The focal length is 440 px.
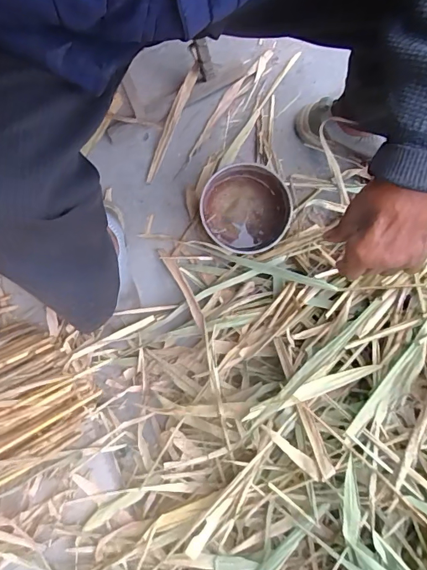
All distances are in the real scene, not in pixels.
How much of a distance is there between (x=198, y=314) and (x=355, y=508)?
36.2 centimetres

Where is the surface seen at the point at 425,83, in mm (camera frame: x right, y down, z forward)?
(170, -163, 358)

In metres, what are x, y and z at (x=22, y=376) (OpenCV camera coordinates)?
(-0.299, 0.142, 0.683)

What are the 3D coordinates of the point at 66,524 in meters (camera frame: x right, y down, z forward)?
(-0.245, 0.393, 0.751)

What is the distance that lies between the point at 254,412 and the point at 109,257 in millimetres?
332

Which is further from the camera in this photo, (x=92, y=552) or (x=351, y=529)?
(x=92, y=552)

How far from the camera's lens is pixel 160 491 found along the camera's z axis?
2.588 feet

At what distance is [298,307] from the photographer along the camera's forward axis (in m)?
0.77

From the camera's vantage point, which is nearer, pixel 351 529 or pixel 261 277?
pixel 351 529

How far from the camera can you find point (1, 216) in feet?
1.14

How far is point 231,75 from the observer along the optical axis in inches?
33.48

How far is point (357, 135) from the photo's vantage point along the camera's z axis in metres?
0.79

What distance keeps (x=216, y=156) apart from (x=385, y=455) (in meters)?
0.57

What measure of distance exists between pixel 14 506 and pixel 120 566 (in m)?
0.20

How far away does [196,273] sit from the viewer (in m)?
0.84

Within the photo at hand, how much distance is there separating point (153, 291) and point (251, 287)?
0.18 m

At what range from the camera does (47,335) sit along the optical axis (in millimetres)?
739

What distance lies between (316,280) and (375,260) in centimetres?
36.8

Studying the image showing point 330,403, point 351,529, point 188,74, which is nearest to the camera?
point 351,529

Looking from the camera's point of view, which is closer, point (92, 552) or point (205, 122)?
point (92, 552)

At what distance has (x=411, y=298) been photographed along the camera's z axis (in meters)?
0.74

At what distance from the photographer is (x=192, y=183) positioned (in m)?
0.85

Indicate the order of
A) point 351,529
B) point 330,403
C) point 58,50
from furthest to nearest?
point 330,403 > point 351,529 > point 58,50
